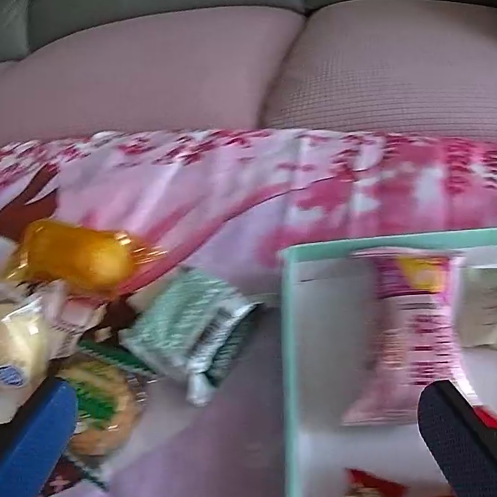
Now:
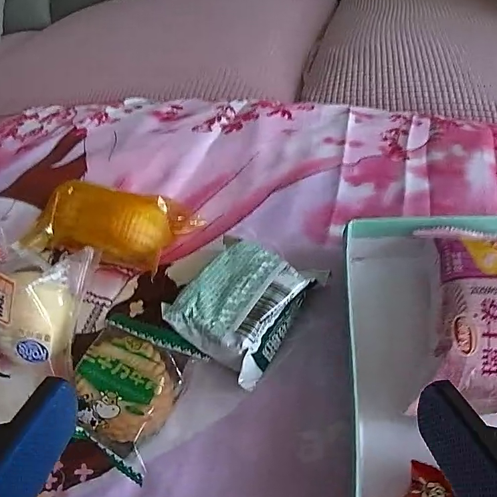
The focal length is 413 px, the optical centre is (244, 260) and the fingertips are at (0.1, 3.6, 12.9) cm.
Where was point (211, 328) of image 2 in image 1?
[164, 351]
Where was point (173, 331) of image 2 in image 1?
[131, 355]
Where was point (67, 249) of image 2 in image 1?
[41, 282]
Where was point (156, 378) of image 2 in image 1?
[117, 397]
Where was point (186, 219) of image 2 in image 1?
[147, 250]
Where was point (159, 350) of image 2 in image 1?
[122, 372]
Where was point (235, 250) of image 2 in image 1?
[185, 279]
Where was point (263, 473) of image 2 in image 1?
[215, 481]
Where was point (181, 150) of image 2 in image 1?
[144, 183]
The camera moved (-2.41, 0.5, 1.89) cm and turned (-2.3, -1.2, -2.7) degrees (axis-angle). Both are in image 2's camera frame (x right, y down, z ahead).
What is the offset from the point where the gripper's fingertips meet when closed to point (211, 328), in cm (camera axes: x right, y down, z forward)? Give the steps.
Match in image 1: (164, 351)
Lens distortion: too large to triangulate
Estimated depth ≈ 19.3 cm
Right of the camera = (x - centre x) · depth / focal length = (211 - 244) · 19.3 / 413 = -1.5 cm
Down from the camera = (y - centre y) · depth / focal length = (328 - 260) · 19.3 / 413 = 3.2 cm
Offset = (right, down, depth) - fingertips = (-1.5, 3.2, 19.3) - (0.1, 3.6, 12.9) = (-1.6, -0.4, 6.4) cm
Between the fingers? no
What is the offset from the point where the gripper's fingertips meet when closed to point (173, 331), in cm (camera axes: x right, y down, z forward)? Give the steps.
Match in image 1: (131, 355)
Lens distortion: too large to triangulate
Estimated depth ≈ 21.6 cm
Right of the camera = (x - centre x) · depth / focal length = (173 - 244) · 21.6 / 413 = -3.7 cm
Down from the camera = (y - centre y) · depth / focal length = (331 - 260) · 21.6 / 413 = 3.7 cm
Offset = (right, down, depth) - fingertips = (-3.7, 3.7, 21.6) - (0.1, 3.6, 12.9) = (-3.8, 0.1, 8.7) cm
Between the fingers? no
